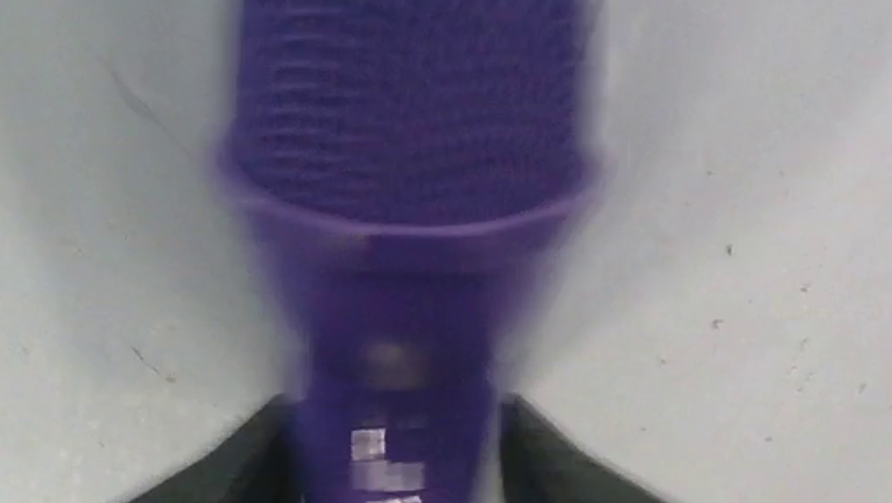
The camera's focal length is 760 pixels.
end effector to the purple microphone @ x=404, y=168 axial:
1.0 cm
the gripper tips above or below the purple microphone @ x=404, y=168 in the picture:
below
